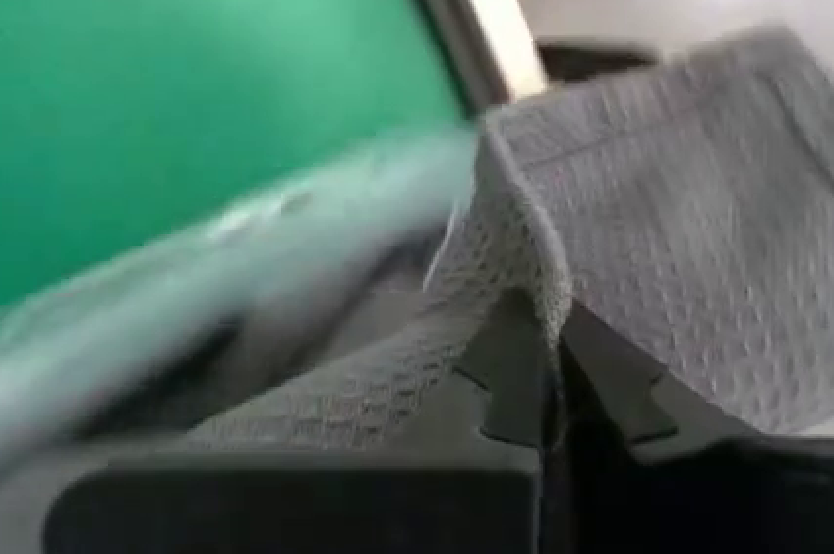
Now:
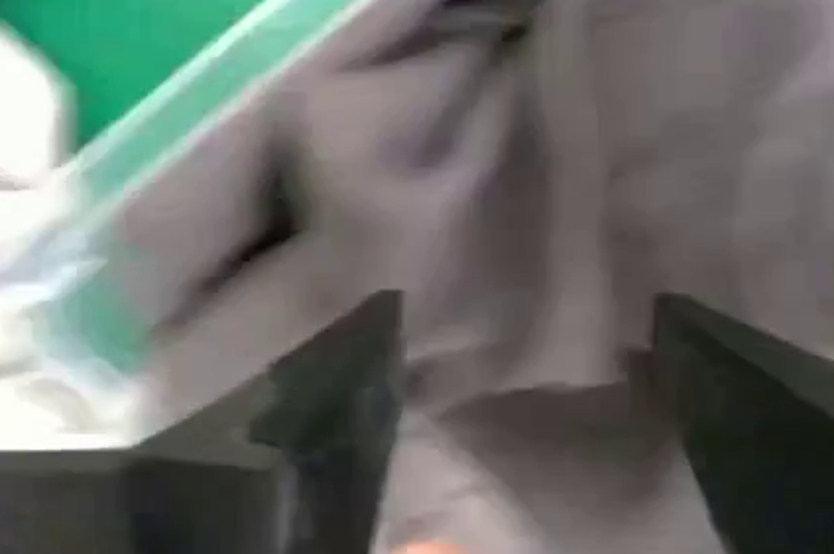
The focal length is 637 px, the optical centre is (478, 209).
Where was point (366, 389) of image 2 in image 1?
on the gripper
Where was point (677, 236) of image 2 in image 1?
out of view
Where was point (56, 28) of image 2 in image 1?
out of view
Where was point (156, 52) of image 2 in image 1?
out of view
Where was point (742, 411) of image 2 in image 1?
on the gripper
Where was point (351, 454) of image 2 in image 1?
on the gripper
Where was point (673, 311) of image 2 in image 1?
on the gripper
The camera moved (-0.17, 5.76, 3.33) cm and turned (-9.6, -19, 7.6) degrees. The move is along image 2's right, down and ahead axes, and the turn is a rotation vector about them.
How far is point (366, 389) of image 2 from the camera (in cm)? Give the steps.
In image 1: it moves with the camera, so can't triangulate
Depth by eye: about 7.9 cm
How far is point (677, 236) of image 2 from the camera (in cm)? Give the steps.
In image 1: out of view, so can't triangulate
Depth by eye: about 13.2 cm
